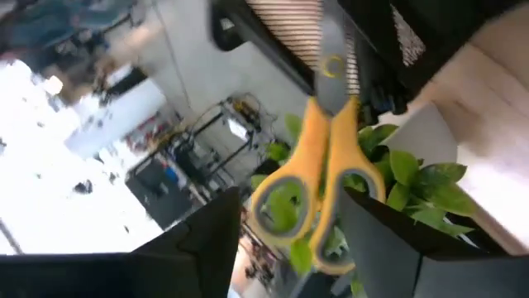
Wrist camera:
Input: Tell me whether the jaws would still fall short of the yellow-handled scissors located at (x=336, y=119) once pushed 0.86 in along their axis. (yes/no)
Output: Yes.
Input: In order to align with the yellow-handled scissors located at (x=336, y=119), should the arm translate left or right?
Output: Right, as far as I can tell.
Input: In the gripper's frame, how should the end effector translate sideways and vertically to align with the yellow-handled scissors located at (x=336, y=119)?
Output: Move the gripper 1.1 in right and 0.9 in up.
